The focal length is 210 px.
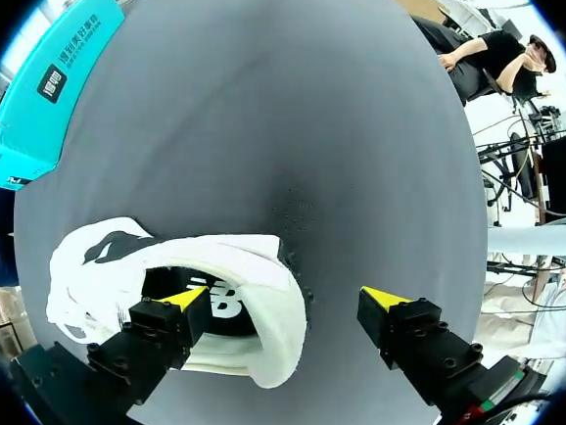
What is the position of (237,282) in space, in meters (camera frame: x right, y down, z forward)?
(-0.022, 0.033, 0.093)

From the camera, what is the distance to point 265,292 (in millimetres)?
91

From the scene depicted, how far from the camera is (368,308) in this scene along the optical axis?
0.085 metres

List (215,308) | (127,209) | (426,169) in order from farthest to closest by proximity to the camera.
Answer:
(426,169), (127,209), (215,308)

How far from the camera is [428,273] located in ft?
0.630

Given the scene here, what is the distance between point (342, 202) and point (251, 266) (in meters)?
0.121

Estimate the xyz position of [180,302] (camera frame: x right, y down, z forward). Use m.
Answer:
(-0.047, 0.041, 0.081)

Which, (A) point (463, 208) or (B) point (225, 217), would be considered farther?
(A) point (463, 208)

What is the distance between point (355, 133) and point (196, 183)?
0.558 feet

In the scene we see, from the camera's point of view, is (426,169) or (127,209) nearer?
(127,209)

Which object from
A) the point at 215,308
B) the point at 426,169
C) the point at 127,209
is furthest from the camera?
the point at 426,169

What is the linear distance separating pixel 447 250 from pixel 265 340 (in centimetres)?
24.3

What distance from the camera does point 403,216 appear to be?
0.639 feet

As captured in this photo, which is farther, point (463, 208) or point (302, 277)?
point (463, 208)

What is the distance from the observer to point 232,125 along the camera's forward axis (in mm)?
191

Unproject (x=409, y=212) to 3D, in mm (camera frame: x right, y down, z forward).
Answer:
(138, -1, 196)

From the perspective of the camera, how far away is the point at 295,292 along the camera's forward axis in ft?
0.337

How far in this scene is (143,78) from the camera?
189 millimetres

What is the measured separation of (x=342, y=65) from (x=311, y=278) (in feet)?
0.838

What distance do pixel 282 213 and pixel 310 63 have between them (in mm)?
189

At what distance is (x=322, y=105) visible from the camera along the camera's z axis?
0.199 m

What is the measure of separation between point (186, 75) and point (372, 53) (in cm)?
25.9

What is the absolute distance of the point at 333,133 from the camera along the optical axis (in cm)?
19.7
